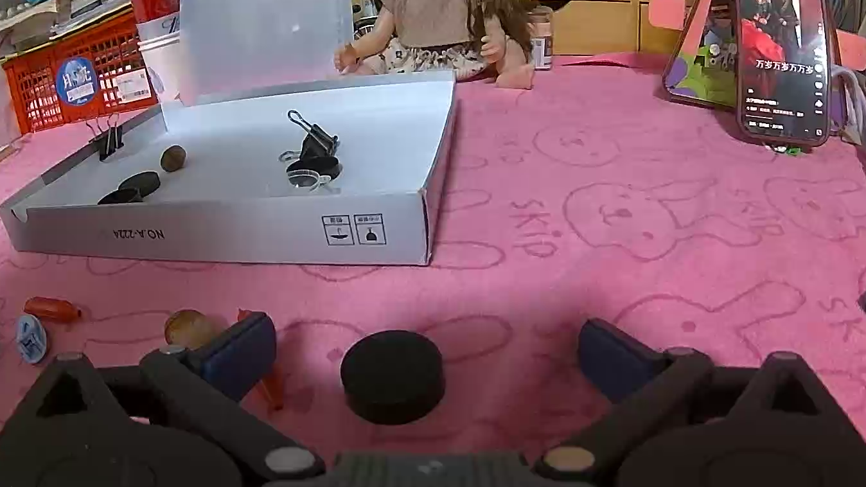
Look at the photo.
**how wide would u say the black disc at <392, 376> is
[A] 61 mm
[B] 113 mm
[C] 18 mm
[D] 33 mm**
D

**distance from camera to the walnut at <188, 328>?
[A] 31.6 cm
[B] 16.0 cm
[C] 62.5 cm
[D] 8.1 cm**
B

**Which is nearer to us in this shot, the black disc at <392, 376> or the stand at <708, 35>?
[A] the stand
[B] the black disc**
B

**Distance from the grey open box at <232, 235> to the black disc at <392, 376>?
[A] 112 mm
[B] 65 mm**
A

